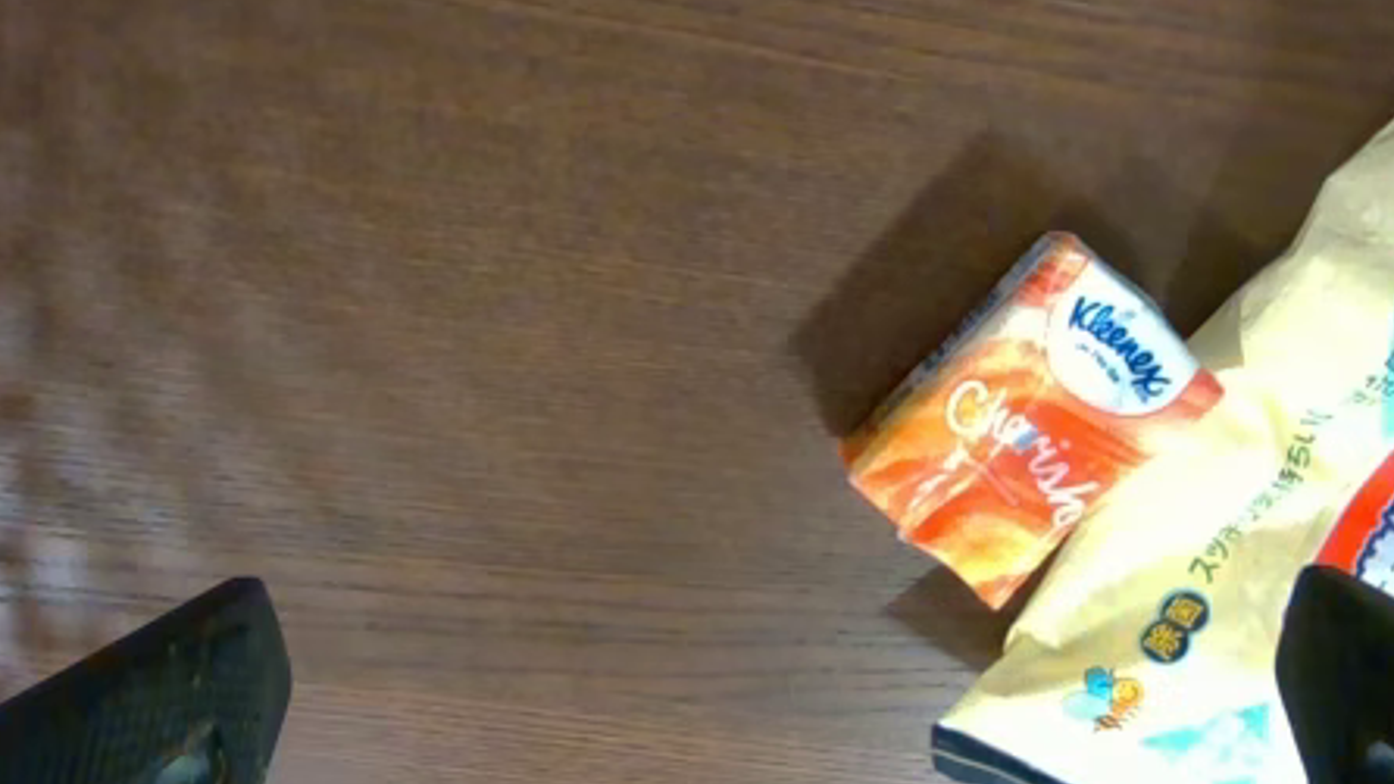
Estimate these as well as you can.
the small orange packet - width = 0.049 meters
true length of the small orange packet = 0.078 meters
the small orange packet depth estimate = 0.227 meters
